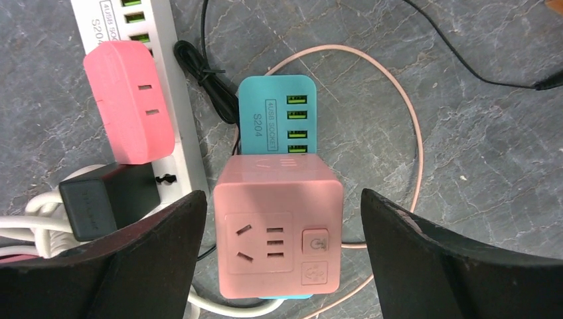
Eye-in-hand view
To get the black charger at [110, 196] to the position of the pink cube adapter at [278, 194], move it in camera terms 8.9 cm right, 0.4 cm up and 2.2 cm back.
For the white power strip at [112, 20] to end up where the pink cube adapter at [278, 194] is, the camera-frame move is 10.2 cm right, 10.0 cm down and 4.6 cm back.
